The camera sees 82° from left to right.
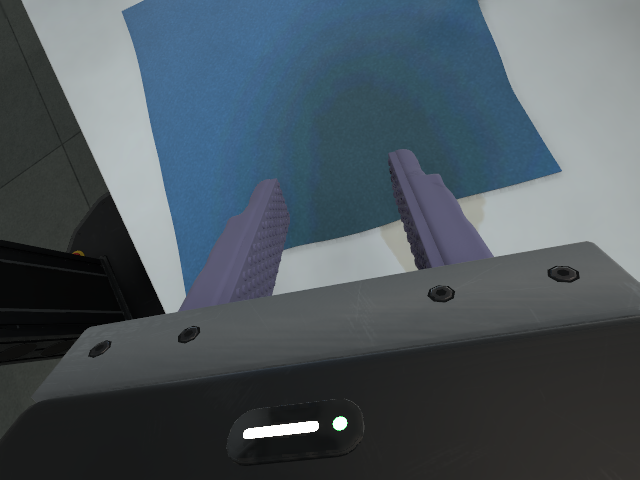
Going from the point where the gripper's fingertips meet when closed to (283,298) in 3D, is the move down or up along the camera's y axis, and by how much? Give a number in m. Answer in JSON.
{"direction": "down", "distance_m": 0.038}

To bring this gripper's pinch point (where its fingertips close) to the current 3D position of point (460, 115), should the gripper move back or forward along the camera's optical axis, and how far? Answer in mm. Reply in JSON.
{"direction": "forward", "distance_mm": 48}

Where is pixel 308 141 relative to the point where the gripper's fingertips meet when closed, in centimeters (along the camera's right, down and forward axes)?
(-1.6, -4.0, 6.5)

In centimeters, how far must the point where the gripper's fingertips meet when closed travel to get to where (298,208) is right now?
6.1

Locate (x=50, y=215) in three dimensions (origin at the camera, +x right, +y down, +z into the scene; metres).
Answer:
(-1.018, -0.093, 1.396)

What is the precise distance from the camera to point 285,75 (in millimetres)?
263

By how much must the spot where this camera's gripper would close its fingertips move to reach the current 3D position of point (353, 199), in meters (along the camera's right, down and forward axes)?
(0.013, 0.000, 0.050)

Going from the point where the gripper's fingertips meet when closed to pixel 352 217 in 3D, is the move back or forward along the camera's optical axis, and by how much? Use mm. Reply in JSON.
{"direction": "forward", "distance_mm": 48}

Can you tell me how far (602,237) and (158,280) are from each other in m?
0.270

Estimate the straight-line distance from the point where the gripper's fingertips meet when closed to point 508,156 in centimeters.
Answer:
11.3

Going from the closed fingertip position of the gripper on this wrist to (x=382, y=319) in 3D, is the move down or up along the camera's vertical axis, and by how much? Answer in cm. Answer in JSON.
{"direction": "down", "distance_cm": 4.0}

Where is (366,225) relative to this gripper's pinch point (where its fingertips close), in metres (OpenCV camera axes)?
(0.021, 0.017, 0.045)

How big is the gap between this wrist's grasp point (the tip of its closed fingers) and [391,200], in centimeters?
5.8

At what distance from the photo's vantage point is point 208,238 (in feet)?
0.815

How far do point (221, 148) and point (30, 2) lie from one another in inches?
9.95

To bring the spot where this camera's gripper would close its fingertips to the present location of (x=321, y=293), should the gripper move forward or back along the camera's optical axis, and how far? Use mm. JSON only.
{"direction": "back", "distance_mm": 107}

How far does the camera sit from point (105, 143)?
0.931 ft

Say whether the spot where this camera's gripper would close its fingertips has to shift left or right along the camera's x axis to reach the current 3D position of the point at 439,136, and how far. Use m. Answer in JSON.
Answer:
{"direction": "right", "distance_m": 0.067}

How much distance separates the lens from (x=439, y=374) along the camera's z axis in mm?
53

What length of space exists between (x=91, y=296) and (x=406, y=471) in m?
1.016
